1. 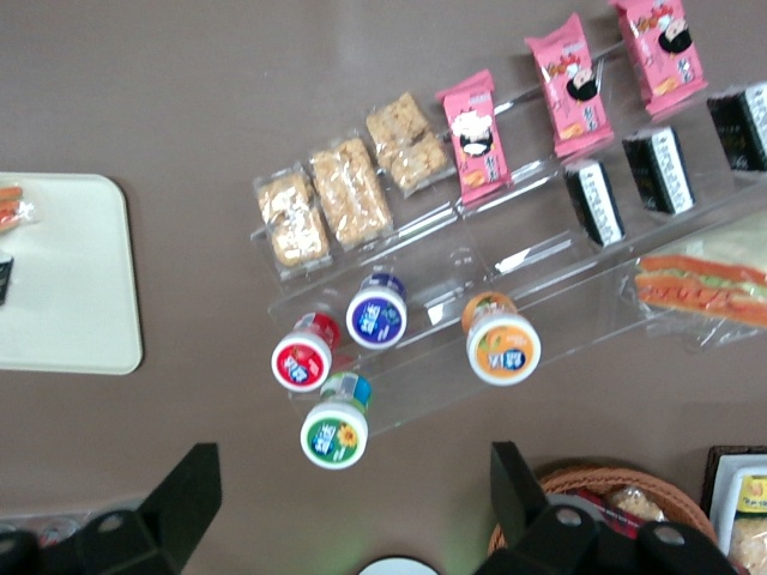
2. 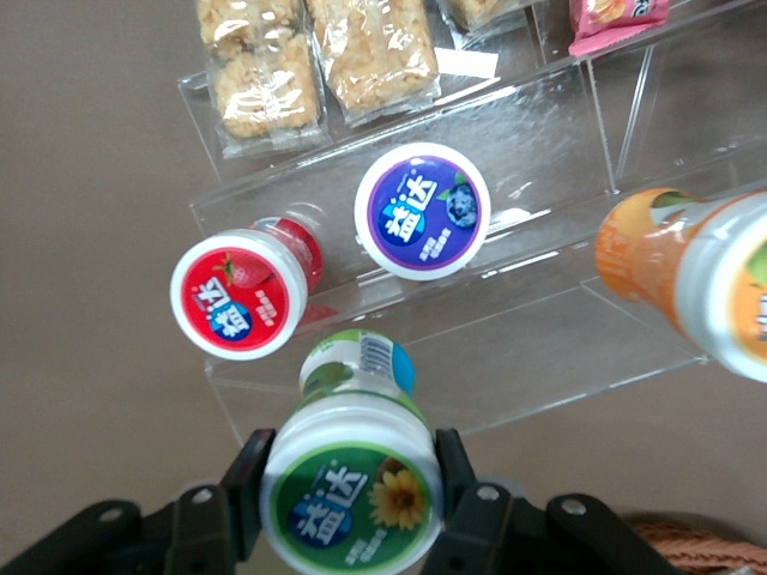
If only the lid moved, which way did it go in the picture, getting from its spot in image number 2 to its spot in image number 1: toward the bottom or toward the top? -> Toward the bottom.
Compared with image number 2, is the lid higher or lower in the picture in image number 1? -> Lower.
